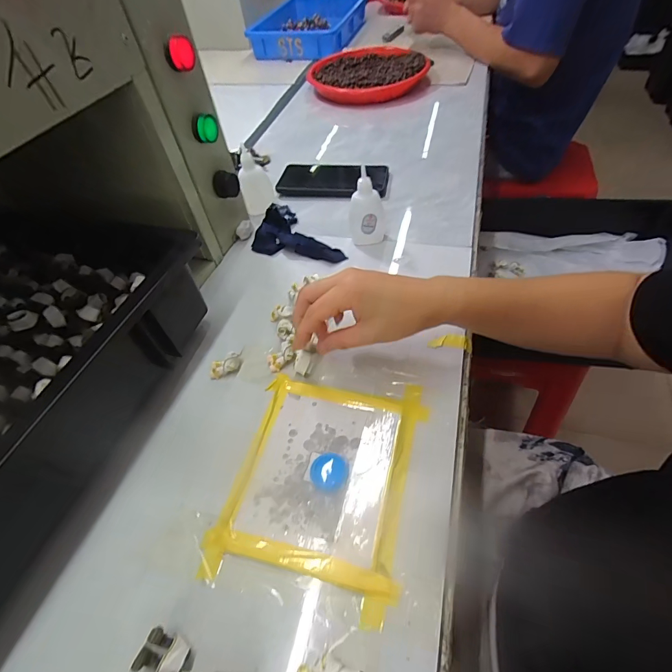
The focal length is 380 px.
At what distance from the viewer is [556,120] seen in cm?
95.2

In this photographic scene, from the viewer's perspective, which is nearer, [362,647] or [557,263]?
[362,647]

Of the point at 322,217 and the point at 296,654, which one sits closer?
the point at 296,654

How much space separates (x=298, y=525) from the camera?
0.28 meters

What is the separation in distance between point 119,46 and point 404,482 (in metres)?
0.42

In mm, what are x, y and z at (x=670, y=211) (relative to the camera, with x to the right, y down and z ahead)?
(633, -235, 705)

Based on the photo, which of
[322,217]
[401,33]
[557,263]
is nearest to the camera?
[322,217]

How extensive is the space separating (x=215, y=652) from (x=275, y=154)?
0.69m

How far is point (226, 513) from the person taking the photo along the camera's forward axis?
0.29 metres

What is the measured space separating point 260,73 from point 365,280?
1.02 meters

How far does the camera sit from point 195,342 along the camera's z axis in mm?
418

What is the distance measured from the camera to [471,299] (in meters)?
0.32

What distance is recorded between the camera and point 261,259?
1.637 feet

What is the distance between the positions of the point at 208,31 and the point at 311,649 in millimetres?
1466

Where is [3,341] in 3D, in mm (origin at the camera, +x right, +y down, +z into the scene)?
(-324, 6, 376)

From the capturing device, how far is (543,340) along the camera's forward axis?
344 mm

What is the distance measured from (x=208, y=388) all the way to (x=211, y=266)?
0.578 feet

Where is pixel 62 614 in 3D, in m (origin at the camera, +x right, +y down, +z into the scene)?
(-0.208, 0.212, 0.289)

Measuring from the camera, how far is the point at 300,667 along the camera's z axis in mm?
230

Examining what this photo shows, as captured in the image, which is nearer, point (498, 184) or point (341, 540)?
point (341, 540)

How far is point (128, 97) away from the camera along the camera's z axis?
347 mm

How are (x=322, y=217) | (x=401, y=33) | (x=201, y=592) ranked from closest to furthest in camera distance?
(x=201, y=592) < (x=322, y=217) < (x=401, y=33)

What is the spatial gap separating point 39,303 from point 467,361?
438mm
